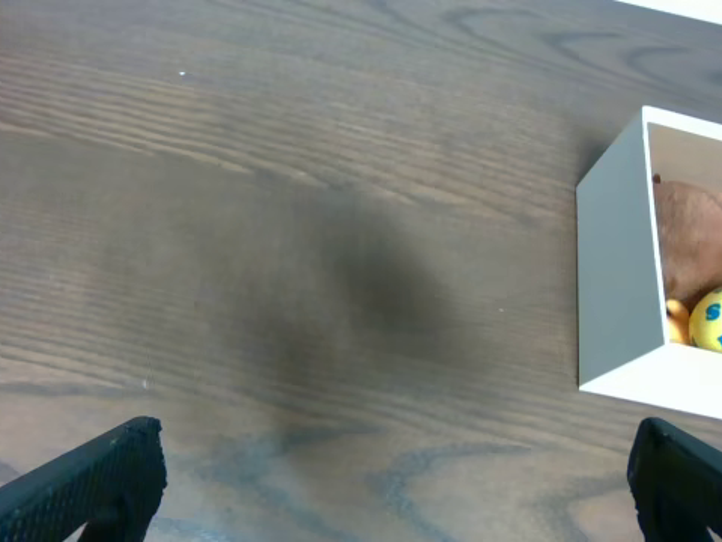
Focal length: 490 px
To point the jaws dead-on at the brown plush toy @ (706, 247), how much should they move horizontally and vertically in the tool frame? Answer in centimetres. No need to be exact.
right: 21cm / down: 6cm
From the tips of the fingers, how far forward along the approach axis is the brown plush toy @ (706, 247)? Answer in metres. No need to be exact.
about 0.23m
